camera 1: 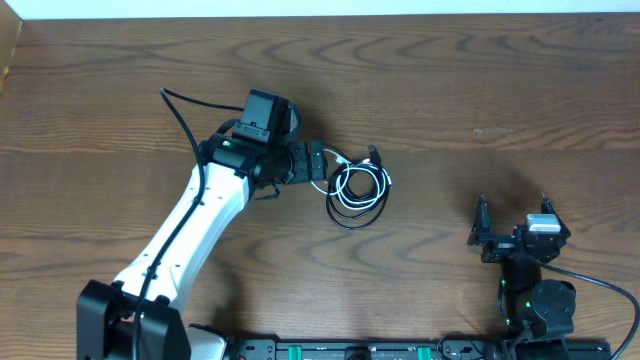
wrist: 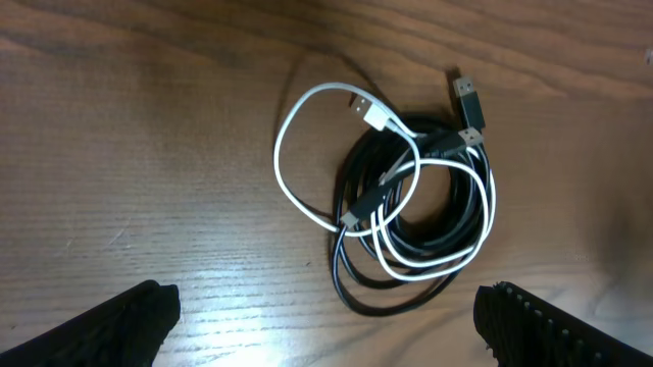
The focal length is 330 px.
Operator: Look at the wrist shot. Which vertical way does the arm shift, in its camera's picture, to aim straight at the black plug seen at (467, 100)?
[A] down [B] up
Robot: B
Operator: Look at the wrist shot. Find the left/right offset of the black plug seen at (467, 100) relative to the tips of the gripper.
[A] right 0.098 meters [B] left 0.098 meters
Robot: A
